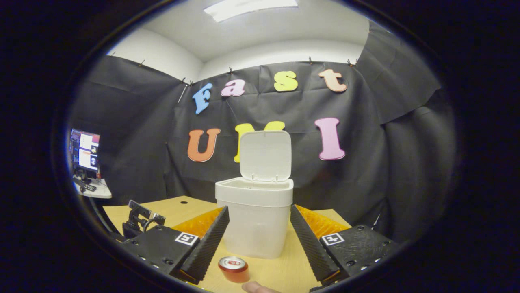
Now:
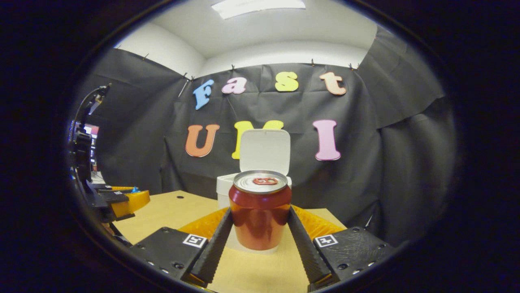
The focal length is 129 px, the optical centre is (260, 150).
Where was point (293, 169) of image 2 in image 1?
[296, 170]
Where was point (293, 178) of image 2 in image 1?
[296, 180]
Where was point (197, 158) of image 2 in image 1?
[199, 163]
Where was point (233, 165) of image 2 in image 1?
[235, 168]
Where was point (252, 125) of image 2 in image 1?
[252, 127]
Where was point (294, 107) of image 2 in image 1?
[294, 107]
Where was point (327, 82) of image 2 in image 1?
[327, 80]
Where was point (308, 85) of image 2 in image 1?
[308, 83]
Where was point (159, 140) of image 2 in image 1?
[161, 146]
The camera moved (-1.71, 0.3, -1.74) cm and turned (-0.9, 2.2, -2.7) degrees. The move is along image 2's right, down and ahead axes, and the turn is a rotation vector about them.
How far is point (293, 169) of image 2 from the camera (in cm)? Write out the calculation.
In image 1: (296, 170)
Lens distortion: small
Corrected for the turn = (296, 170) rotated by (0.9, -2.2, 2.7) degrees = (290, 169)
Parallax in x = 290 - 293 = -3 px, too small to triangulate
Depth ~ 77.8 cm
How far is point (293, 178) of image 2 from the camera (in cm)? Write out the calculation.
In image 1: (296, 180)
Lens distortion: too large to triangulate
Depth ~ 76.7 cm
